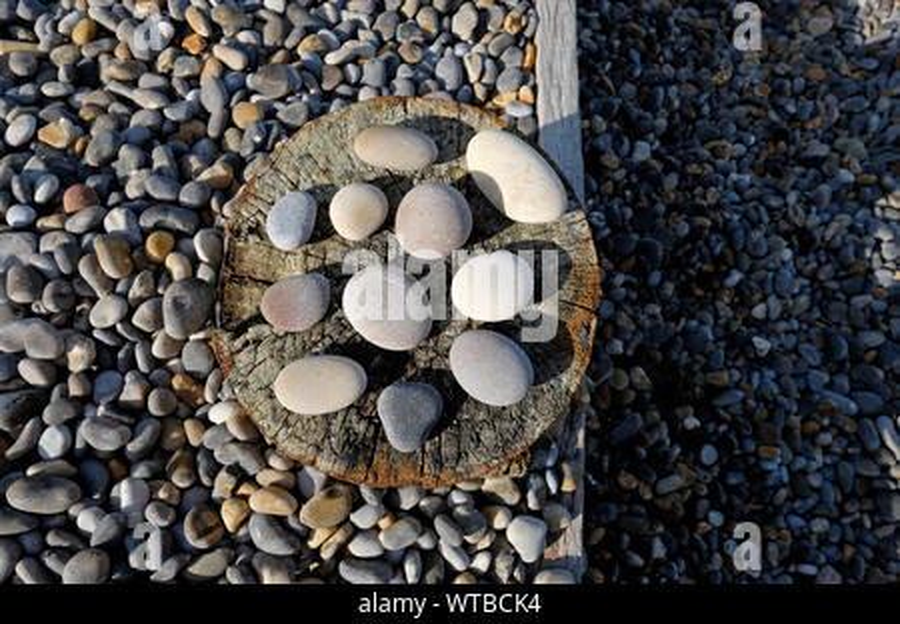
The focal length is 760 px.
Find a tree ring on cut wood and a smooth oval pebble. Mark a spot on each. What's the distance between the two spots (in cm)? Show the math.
Tree ring on cut wood: at (429, 363), depth ≈ 53.6 cm
Smooth oval pebble: at (515, 177), depth ≈ 55.8 cm
Gap across the image ≈ 15.0 cm
Depth gap = 55.8 - 53.6 = 2.2 cm
Total distance = √(gap across the image² + depth gap²) = √(15.0² + 2.2²) = 15.2 cm
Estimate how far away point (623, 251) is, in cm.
73.0
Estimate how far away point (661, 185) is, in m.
0.779
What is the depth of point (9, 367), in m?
0.538
